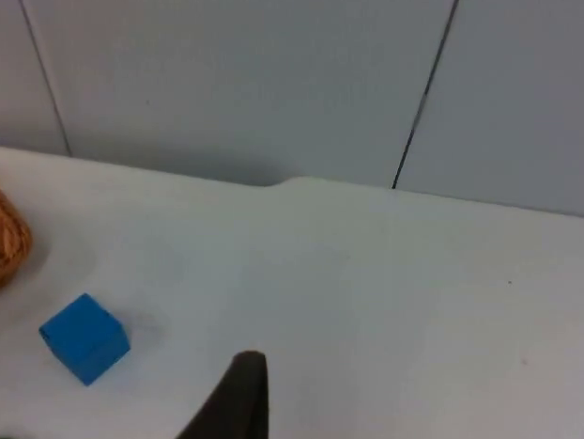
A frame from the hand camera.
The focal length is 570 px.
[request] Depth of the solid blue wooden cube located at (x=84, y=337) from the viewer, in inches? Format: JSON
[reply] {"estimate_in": 18.9}
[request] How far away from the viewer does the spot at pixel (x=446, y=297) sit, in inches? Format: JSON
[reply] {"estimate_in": 23.4}
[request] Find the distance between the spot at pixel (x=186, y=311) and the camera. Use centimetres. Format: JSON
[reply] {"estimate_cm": 55.9}
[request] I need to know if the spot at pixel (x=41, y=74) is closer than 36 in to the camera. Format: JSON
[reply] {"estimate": true}
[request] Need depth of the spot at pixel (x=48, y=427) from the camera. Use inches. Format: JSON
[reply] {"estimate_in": 18.9}
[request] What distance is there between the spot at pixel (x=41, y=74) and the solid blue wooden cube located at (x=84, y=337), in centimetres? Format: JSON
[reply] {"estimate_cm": 30.5}
